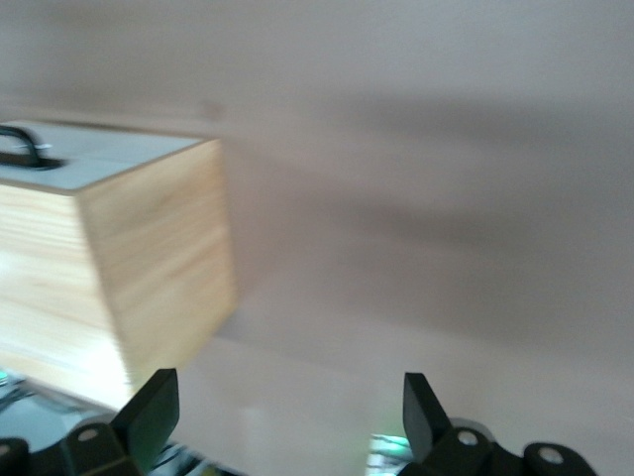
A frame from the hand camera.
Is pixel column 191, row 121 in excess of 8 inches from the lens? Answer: yep
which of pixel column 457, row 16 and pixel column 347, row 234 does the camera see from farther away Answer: pixel column 347, row 234
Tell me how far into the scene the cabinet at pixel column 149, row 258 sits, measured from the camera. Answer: 15.6 inches
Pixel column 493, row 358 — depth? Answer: 18.2 inches
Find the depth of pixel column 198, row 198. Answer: 17.6 inches
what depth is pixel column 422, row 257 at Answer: 17.1 inches
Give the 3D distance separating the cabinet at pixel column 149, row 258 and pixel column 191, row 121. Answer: 6.7 inches
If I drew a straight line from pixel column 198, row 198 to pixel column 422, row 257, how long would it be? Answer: 10.5 inches
